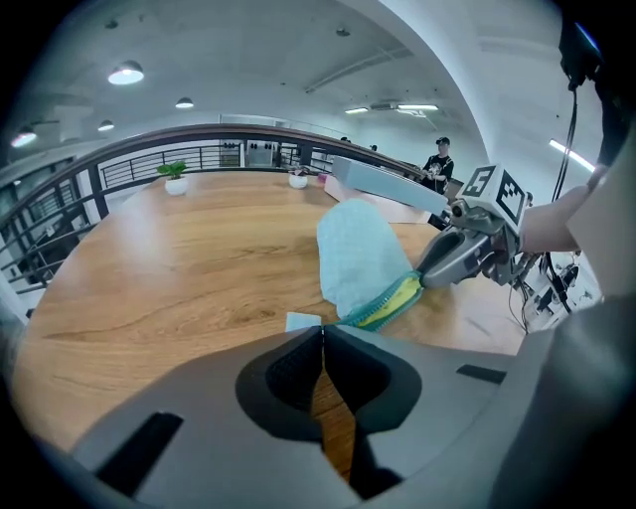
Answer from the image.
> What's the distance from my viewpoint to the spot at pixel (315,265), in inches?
7.5 inches
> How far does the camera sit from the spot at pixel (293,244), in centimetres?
21.9 centimetres
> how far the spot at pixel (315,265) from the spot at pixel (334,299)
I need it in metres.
0.056 metres
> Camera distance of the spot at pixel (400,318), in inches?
5.7 inches
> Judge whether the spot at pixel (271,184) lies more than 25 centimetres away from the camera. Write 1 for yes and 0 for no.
1
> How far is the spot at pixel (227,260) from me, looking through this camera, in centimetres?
16.5 centimetres
